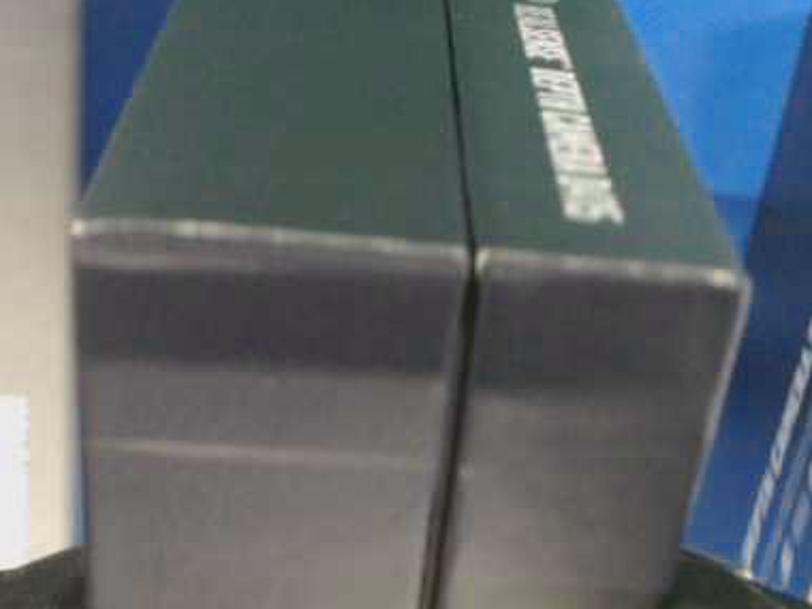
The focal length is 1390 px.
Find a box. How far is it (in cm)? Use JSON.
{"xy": [270, 248], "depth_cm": 10.3}
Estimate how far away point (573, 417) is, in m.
0.112
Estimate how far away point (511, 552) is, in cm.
12.2
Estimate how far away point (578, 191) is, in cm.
11.3
